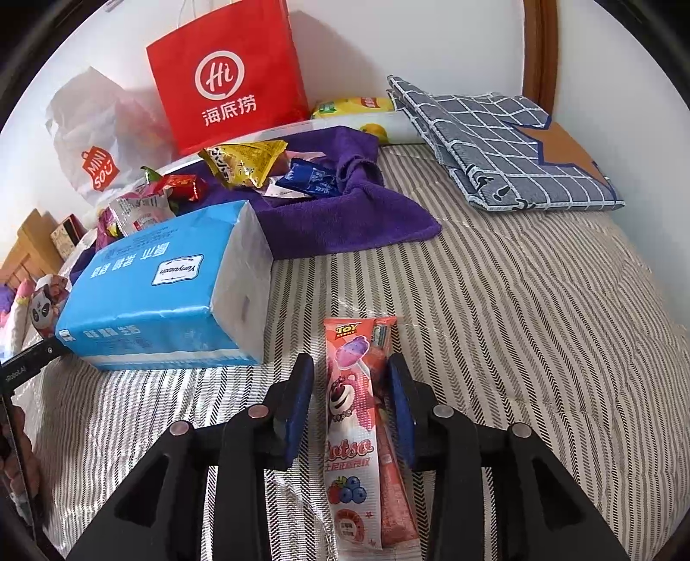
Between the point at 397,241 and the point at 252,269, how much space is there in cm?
10.0

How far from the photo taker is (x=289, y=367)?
0.132 meters

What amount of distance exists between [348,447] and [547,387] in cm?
10.5

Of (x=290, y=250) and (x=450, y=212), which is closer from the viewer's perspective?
(x=290, y=250)

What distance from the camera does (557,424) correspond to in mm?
90

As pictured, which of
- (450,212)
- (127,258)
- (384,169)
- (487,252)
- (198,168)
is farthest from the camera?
(198,168)

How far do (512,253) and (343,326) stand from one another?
13.7 cm

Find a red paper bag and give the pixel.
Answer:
(228, 77)

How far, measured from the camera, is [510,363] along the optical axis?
11.8 cm

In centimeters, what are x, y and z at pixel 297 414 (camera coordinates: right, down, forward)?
(-1.7, 4.0, 8.1)

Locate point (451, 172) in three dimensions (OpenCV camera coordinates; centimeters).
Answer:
(10.2, -12.2, 23.4)

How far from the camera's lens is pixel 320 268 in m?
0.176

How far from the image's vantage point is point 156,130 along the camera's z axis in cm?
31.6

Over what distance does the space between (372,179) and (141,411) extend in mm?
231

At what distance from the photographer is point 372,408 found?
92mm

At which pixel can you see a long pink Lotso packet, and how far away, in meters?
(353,414), 0.092 meters

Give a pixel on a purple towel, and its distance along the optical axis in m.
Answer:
(345, 215), 0.166 m

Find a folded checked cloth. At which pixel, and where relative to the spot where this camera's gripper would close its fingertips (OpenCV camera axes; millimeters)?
(496, 143), offset (171, -214, 114)

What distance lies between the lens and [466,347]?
0.422 feet

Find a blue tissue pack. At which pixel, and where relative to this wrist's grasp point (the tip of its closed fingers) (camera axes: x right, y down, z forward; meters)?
(173, 292), offset (-0.077, -0.037, -0.034)

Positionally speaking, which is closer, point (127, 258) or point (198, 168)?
point (127, 258)

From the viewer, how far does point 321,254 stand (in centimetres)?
18.4
